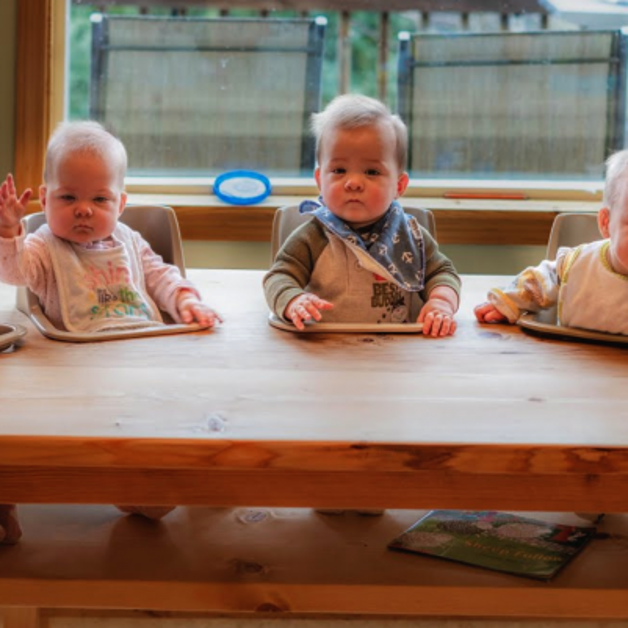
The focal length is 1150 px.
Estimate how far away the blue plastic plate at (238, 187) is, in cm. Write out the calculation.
Opposite edges: (212, 187), (271, 187)
Real size ≈ 14.4 cm
Size in pixels = 271 - 212 = 59 px
Distance from the camera = focal length · real size / size in pixels = 1150 · 14.4 / 59 = 280.7 cm
